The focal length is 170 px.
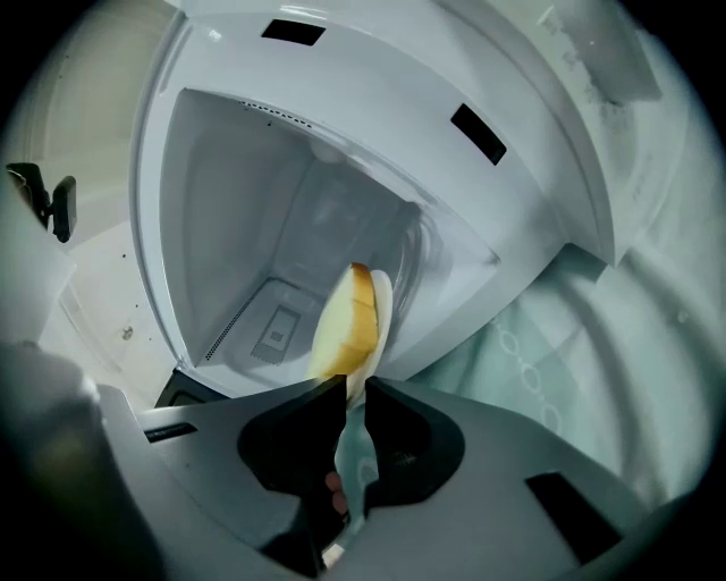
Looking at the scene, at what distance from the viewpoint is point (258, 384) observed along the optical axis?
20.3 cm

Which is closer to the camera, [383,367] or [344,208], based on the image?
[383,367]

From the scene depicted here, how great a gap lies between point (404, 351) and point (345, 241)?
0.854 ft

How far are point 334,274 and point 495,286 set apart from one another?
12.59 inches

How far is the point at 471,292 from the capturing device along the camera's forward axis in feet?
0.278

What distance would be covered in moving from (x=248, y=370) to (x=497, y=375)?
0.956ft

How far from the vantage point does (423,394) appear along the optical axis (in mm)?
75

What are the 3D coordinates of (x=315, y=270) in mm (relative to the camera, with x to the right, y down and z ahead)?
(-99, -45, 367)

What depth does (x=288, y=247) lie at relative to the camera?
33.7 centimetres

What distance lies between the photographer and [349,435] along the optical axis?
0.595 feet

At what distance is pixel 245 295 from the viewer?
0.914 ft

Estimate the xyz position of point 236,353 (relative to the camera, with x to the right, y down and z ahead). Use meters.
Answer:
(-0.190, 0.096, 0.220)

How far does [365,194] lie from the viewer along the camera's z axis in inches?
10.80

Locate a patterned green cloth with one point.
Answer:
(567,352)

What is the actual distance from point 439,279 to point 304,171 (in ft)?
0.890

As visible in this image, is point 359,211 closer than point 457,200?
No

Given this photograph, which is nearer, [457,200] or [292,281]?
[457,200]

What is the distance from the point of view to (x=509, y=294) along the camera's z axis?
80mm
